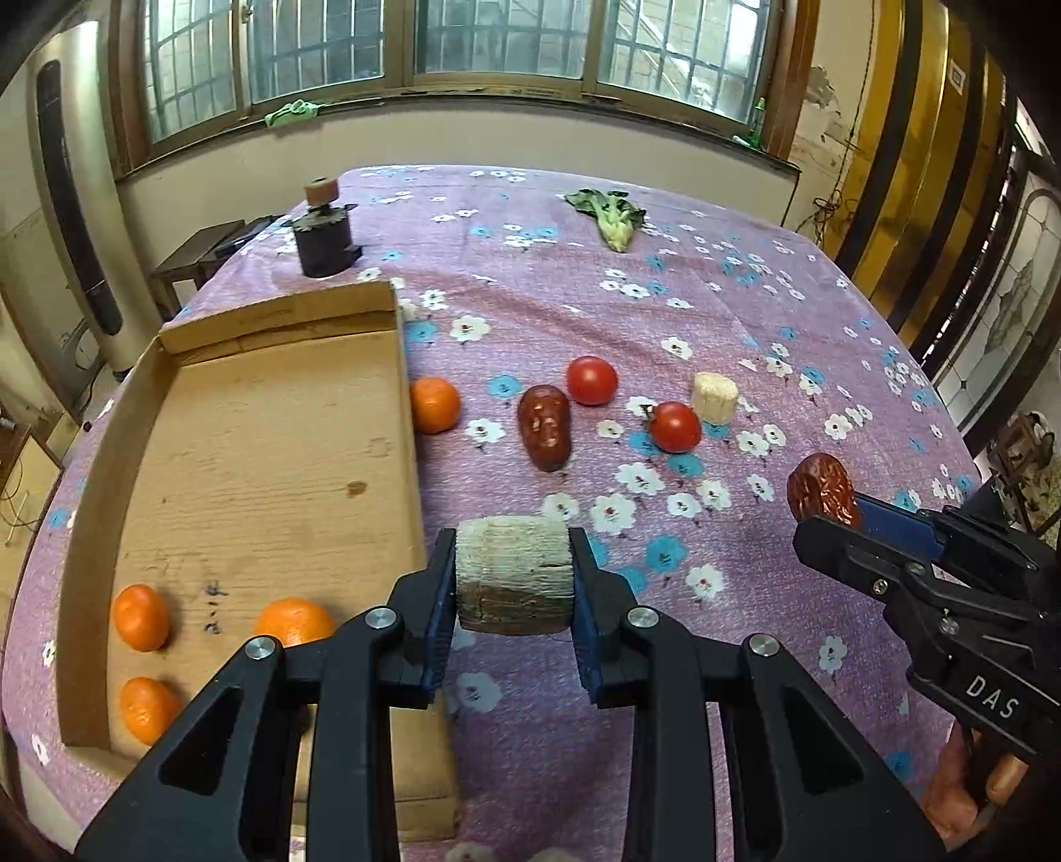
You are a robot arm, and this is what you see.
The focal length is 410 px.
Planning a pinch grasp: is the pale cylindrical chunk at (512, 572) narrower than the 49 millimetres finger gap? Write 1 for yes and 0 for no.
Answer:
1
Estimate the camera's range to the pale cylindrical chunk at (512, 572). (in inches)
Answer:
3.8 inches
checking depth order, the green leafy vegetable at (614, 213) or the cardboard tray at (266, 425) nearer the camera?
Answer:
The cardboard tray
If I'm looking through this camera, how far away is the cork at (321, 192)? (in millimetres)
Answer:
298 millimetres
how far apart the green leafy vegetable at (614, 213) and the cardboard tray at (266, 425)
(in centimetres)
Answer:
43.4 centimetres
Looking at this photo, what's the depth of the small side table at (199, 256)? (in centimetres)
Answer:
100.1 centimetres
